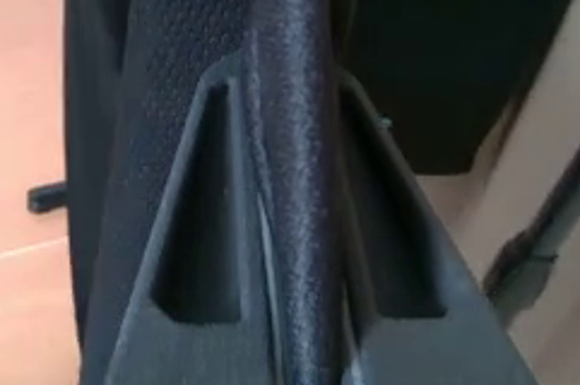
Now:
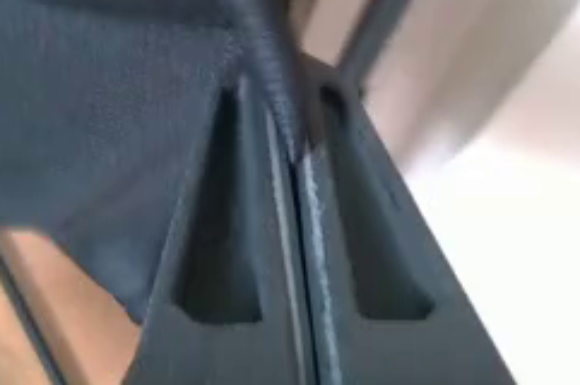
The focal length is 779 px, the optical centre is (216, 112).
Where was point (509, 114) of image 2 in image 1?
out of view
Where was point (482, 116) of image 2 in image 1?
out of view
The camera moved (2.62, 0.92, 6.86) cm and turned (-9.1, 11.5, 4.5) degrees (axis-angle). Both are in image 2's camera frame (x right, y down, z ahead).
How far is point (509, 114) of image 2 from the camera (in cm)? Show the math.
In image 1: out of view, so can't triangulate
Depth ~ 54.6 cm
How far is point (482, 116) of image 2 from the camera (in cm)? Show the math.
In image 1: out of view, so can't triangulate
Depth ~ 57.6 cm
